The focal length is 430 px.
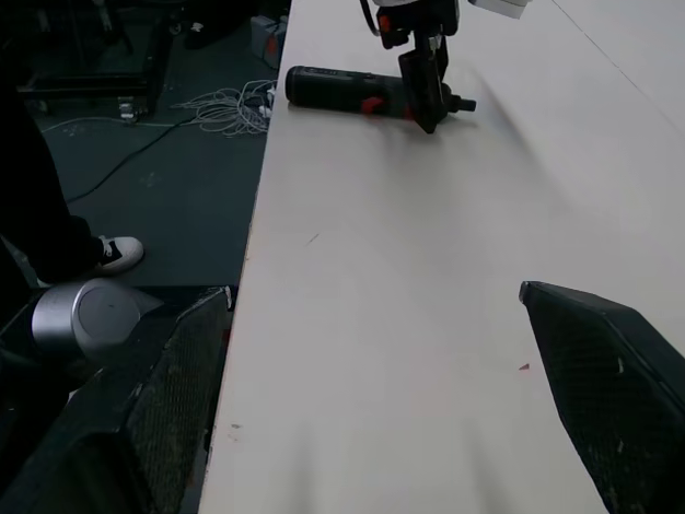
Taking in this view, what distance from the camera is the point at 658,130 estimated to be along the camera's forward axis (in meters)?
0.402

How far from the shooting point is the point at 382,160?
14.08 inches

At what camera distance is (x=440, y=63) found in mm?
370

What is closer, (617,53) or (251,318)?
(251,318)

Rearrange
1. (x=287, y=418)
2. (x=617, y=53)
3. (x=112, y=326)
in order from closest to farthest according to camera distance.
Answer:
1. (x=287, y=418)
2. (x=112, y=326)
3. (x=617, y=53)

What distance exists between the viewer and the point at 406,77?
0.369m

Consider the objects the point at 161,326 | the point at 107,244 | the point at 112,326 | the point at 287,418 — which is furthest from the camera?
the point at 107,244

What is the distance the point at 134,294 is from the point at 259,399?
0.795ft

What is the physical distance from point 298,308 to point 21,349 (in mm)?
261

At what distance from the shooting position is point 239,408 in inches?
8.60

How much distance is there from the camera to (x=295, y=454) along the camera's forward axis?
205 mm

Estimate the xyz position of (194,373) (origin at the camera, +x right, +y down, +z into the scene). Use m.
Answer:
(-0.027, 0.021, 0.079)

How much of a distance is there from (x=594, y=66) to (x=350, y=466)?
0.504 m

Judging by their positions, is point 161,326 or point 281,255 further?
point 281,255

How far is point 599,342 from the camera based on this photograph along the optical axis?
0.245 feet

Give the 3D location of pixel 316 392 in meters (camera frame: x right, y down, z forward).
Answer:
(-0.014, 0.071, 0.226)

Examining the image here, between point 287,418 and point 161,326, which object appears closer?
point 161,326

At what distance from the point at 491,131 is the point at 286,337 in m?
0.271

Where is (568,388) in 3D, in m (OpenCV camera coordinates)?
(0.044, 0.026, 0.084)

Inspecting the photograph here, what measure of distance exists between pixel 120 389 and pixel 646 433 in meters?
0.077

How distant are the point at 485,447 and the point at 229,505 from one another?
121mm

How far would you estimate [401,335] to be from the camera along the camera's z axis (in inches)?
9.88

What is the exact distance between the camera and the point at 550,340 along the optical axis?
3.61 inches
